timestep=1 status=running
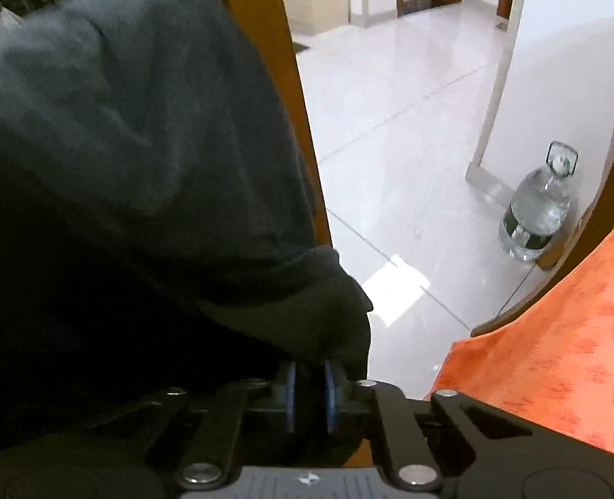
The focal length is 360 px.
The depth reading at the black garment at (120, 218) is 13 centimetres.
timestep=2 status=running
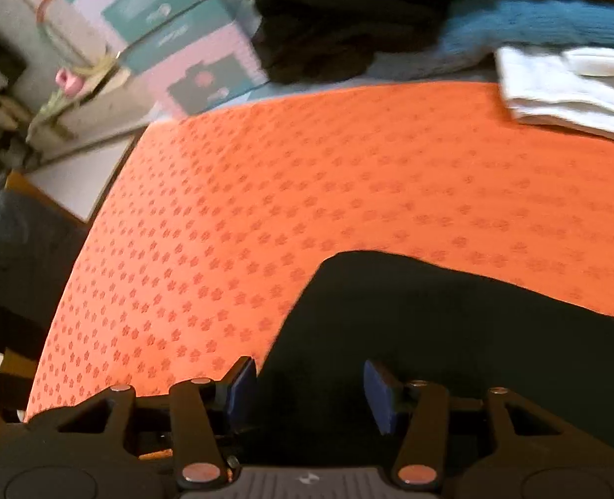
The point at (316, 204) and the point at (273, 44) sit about 19 centimetres from each other.
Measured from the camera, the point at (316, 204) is 32 centimetres away.
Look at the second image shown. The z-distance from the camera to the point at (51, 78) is 262 centimetres.
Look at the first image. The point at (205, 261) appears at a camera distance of 17 centimetres.
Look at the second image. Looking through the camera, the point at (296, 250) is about 31 centimetres away.
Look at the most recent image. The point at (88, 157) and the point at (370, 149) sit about 300 centimetres from each other.
